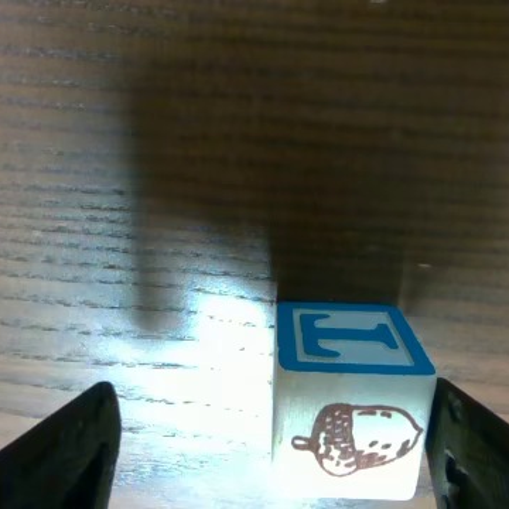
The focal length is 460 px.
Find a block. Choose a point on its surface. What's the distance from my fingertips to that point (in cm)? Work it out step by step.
Where the fingertips would meet: at (262, 421), depth ≈ 9.5 cm
Block: at (354, 368), depth ≈ 8.6 cm
Forward = object depth - fingertip depth = 8.6 - 9.5 = -0.9 cm
Right of the fingertips ≈ 1.7 cm
Down from the fingertips ≈ -1.3 cm
Distance = sqrt(forward^2 + right^2 + down^2) = sqrt((-0.9)^2 + 1.7^2 + (-1.3)^2) = 2.3 cm
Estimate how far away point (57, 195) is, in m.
0.104
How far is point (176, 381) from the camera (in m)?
0.120
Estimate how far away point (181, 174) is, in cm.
10.3
